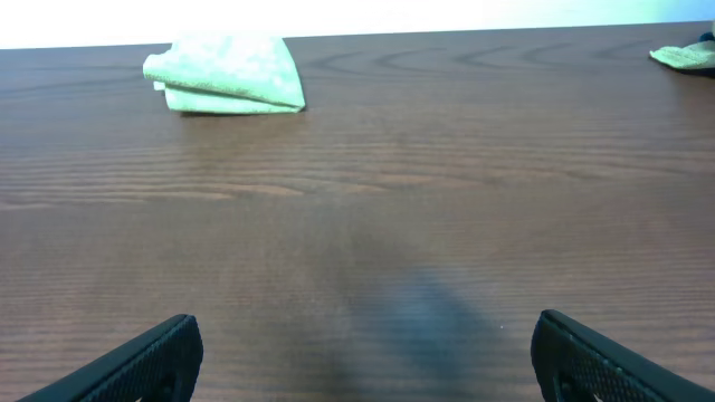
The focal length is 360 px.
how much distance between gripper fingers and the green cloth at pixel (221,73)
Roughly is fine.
about 36 cm
